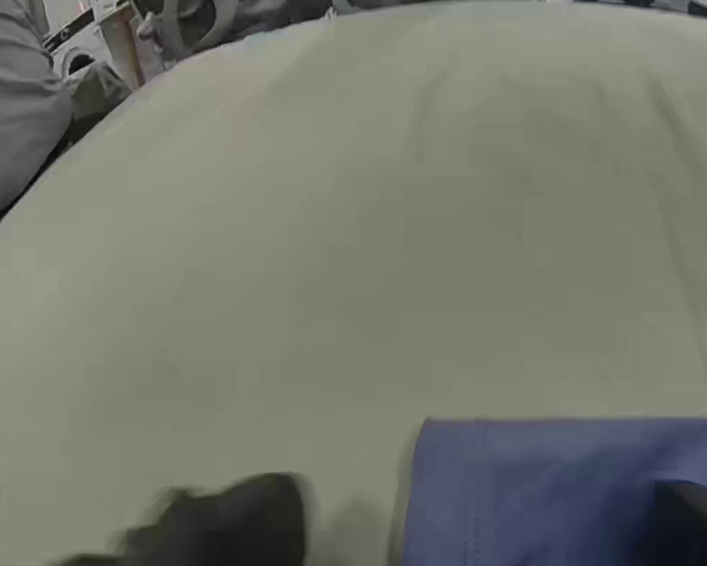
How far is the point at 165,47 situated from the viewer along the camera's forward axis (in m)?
1.096

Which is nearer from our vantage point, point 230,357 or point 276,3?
point 230,357

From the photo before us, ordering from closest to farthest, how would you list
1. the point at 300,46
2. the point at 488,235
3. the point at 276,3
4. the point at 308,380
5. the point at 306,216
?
the point at 308,380 < the point at 488,235 < the point at 306,216 < the point at 300,46 < the point at 276,3

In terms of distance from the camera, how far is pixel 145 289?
0.751 feet

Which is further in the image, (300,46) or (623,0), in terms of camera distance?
(623,0)

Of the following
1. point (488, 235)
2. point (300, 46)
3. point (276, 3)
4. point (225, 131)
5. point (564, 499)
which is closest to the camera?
point (564, 499)

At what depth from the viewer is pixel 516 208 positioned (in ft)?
0.604

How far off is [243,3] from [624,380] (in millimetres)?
1406

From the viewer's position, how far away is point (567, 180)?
0.189 meters

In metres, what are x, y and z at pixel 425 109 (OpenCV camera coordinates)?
(0.048, -0.131, 0.287)

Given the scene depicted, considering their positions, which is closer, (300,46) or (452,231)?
(452,231)

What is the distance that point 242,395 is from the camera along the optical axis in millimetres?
157

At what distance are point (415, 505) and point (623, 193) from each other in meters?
0.177

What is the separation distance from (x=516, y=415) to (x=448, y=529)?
0.043m

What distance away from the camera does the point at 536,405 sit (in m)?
0.117

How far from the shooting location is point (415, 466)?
11.3 cm

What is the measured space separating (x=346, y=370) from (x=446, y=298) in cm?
4.9

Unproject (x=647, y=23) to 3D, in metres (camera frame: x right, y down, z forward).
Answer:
(0.381, -0.386, 0.394)

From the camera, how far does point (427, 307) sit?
6.23 inches

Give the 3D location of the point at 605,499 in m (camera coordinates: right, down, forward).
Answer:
(0.066, 0.061, 0.086)

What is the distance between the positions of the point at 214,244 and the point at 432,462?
0.178 metres

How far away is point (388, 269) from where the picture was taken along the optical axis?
17.9 centimetres

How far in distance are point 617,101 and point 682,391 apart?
0.240 meters
